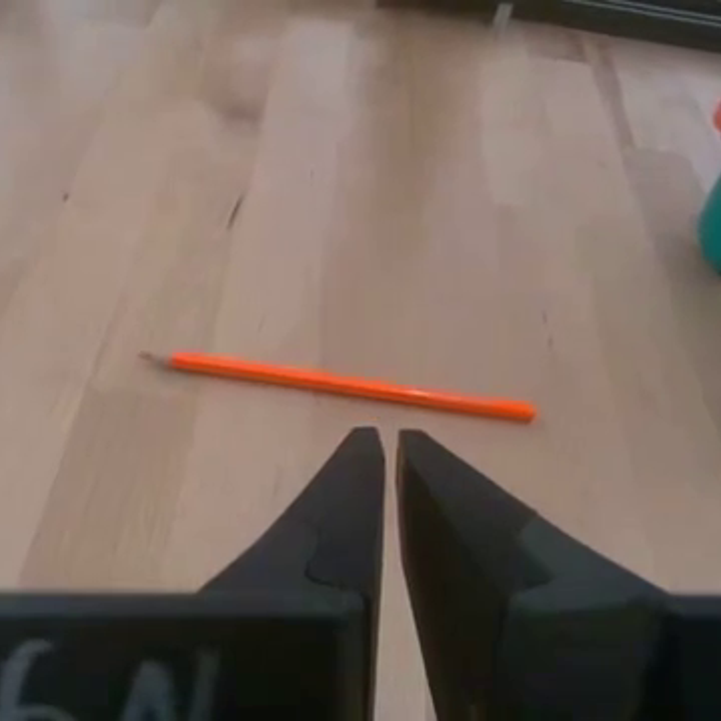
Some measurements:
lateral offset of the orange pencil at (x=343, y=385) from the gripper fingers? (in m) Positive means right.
-0.006
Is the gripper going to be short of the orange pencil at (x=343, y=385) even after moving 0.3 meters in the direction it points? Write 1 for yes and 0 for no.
0
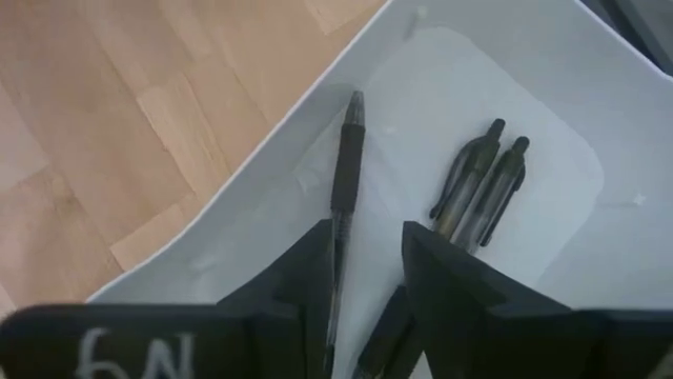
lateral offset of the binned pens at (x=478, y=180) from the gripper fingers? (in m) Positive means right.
0.054
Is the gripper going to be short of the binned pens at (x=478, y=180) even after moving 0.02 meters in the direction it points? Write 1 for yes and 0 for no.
1
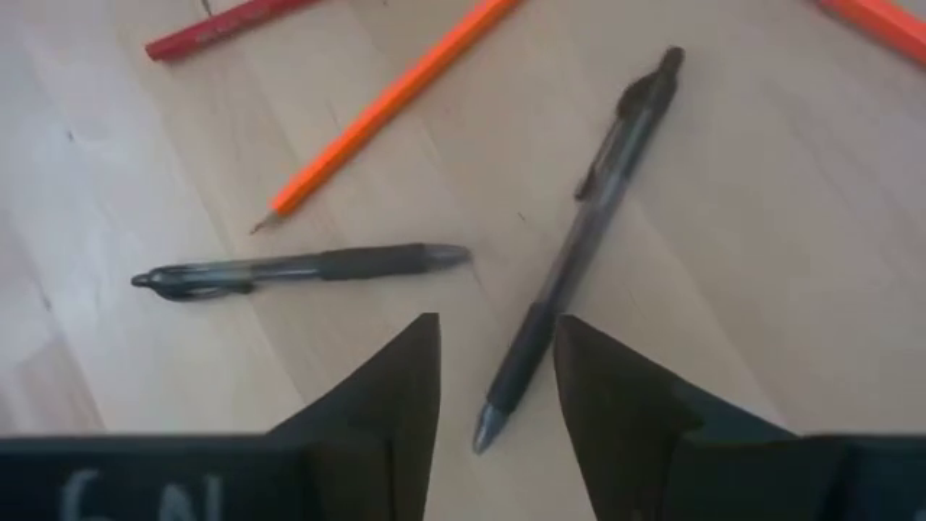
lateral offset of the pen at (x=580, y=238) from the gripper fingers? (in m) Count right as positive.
0.026
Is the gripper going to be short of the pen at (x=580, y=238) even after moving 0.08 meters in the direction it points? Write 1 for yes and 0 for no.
0
